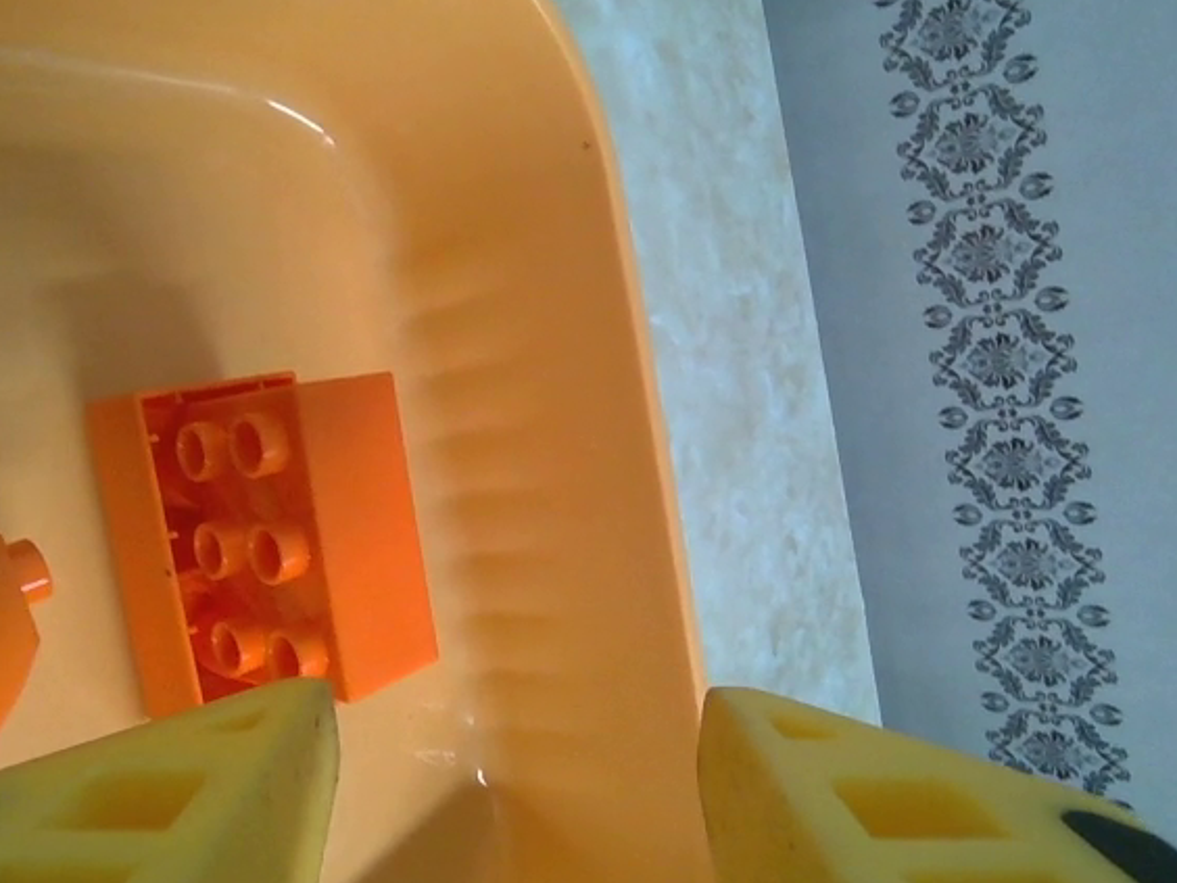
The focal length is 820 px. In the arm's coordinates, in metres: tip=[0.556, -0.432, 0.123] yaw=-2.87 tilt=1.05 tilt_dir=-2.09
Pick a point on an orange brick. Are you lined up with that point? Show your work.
Orange brick: at (257, 541)
Where the gripper would land if it went straight down: (198, 678)
Offset right in the picture ≈ -0.002 m
Offset up in the picture ≈ 0.022 m
Picture right, in the arm's axes = (cos(yaw), sin(yaw)) = (cos(-2.87), sin(-2.87)) = (-0.963, -0.268)
Picture up, in the arm's axes = (-sin(yaw), cos(yaw)) = (0.268, -0.963)
Move = offset right · picture right + offset up · picture up = -0.002 · (-0.963, -0.268) + 0.022 · (0.268, -0.963) = (0.008, -0.021) m
Target = tip + move = (0.556, -0.432) + (0.008, -0.021) = (0.564, -0.453) m
Length of the move = √(0.008² + (-0.021)²) = 0.022 m
Lined up (within 0.02 m)? 0.022 ≥ 0.02, so no
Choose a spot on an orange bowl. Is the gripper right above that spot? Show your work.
Orange bowl: at (581, 312)
Where the gripper would land if it went straight down: (198, 678)
Offset right in the picture ≈ 0.063 m
Offset up in the picture ≈ 0.075 m
Picture right, in the arm's axes = (cos(yaw), sin(yaw)) = (cos(-2.87), sin(-2.87)) = (-0.963, -0.268)
Picture up, in the arm's axes = (-sin(yaw), cos(yaw)) = (0.268, -0.963)
Move = offset right · picture right + offset up · picture up = 0.063 · (-0.963, -0.268) + 0.075 · (0.268, -0.963) = (-0.041, -0.089) m
Target = tip + move = (0.556, -0.432) + (-0.041, -0.089) = (0.515, -0.521) m
Length of the move = √((-0.041)² + (-0.089)²) = 0.098 m
Lined up (within 0.02 m)? 0.098 ≥ 0.02, so no
